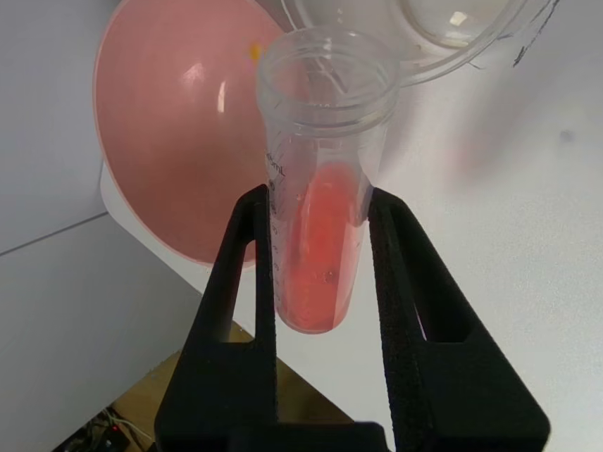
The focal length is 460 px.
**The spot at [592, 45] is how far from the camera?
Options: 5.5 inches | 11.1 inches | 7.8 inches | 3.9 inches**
7.8 inches

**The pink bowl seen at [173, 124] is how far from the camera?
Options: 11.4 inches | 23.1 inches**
11.4 inches

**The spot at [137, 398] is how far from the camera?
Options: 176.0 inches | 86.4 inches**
86.4 inches

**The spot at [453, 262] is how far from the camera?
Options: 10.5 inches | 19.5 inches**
10.5 inches

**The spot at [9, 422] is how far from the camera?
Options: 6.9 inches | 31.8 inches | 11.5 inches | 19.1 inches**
19.1 inches

